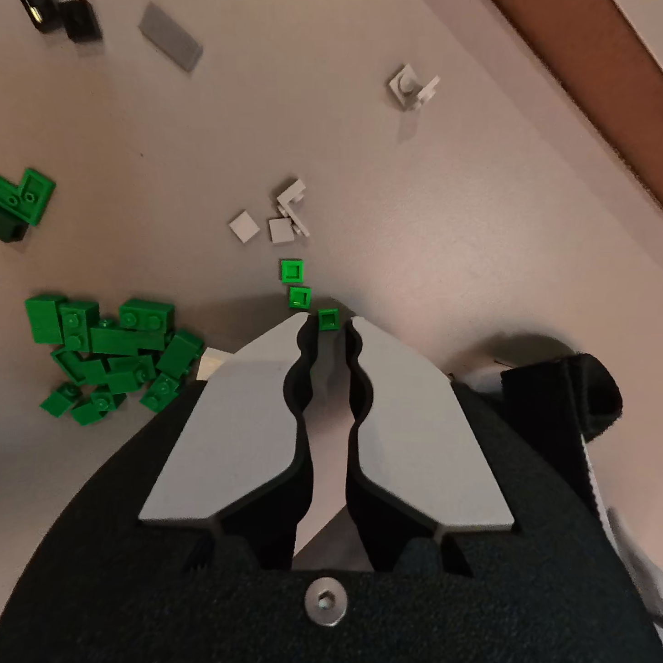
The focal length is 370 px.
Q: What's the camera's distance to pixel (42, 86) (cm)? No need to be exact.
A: approximately 11 cm
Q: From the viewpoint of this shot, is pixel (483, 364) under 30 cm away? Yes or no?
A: yes
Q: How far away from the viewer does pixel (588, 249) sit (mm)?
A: approximately 143 mm
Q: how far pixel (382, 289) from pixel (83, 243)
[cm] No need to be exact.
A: approximately 11 cm
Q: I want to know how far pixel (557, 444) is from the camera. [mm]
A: approximately 116 mm
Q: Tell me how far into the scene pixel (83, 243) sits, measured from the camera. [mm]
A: approximately 129 mm
